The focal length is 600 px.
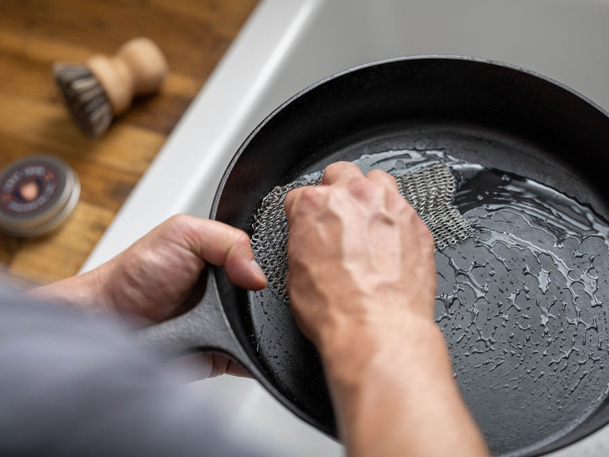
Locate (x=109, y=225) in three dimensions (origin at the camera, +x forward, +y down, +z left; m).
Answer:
(0.75, 0.00, 0.24)

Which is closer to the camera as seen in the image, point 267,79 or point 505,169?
point 505,169

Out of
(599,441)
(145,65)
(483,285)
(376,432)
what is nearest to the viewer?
(376,432)

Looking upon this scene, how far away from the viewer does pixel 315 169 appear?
0.52m

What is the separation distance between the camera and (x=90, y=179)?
2.55 feet

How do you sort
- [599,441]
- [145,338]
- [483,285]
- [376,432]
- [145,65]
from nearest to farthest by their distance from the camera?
[376,432] → [145,338] → [483,285] → [599,441] → [145,65]

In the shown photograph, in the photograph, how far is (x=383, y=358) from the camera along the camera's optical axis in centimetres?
31

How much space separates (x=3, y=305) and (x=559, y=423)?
354 millimetres

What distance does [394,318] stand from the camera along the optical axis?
339 mm

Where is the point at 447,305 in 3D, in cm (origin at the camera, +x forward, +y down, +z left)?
(44, 6, -10)

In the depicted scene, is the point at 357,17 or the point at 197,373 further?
the point at 357,17

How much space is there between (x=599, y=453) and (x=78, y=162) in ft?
2.27

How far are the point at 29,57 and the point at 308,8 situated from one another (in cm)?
44

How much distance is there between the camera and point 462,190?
19.2 inches

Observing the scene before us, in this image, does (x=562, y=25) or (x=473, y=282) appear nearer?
(x=473, y=282)

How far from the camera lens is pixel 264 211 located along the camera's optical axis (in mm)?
484

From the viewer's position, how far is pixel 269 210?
48 cm

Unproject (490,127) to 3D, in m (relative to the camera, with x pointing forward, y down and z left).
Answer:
(0.52, -0.09, -0.16)

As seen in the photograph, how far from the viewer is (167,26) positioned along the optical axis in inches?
34.4

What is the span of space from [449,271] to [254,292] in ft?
0.49

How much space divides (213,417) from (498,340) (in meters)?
0.28

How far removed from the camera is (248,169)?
47cm

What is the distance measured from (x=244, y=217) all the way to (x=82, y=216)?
0.36 m
